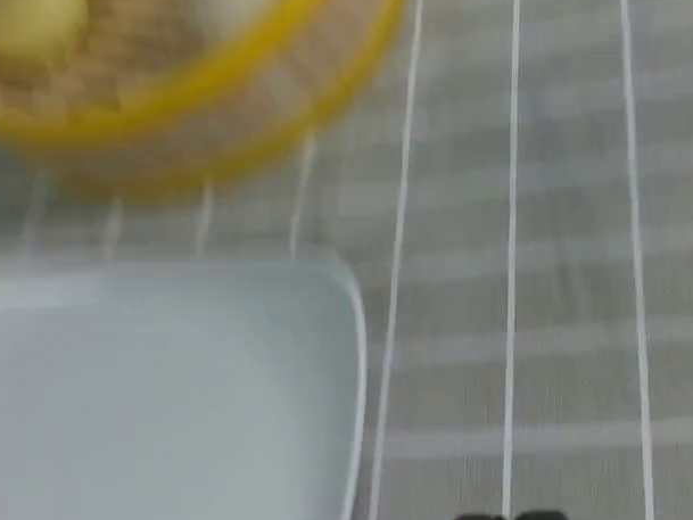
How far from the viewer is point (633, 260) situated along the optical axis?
1.115 feet

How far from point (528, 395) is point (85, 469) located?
0.563 ft

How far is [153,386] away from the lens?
0.402m

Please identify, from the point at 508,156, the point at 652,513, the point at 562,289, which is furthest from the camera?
the point at 508,156

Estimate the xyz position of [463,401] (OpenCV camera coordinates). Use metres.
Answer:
(0.039, 0.047, 0.339)

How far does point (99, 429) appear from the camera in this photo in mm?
402

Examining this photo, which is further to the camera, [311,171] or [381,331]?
[311,171]

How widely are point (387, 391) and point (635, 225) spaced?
103mm

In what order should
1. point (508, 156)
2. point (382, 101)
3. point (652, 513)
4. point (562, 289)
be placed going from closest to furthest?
point (652, 513), point (562, 289), point (508, 156), point (382, 101)

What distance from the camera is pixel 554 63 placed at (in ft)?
1.322

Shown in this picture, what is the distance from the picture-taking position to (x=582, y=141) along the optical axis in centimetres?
37.6

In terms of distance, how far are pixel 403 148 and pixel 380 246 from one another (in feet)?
0.149

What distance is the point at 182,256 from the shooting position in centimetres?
42.9

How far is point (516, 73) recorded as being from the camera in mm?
408

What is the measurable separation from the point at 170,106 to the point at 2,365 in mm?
133

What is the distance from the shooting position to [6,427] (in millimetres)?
422

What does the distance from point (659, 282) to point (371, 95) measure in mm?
157

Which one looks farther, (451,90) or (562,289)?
(451,90)

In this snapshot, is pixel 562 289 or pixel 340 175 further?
pixel 340 175

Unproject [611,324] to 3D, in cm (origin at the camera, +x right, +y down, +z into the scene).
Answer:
(8.6, 2.1, 33.0)

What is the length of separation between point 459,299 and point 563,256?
0.040 m

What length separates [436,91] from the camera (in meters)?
0.421

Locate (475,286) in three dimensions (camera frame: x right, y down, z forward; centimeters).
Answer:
(4.5, 0.9, 36.1)
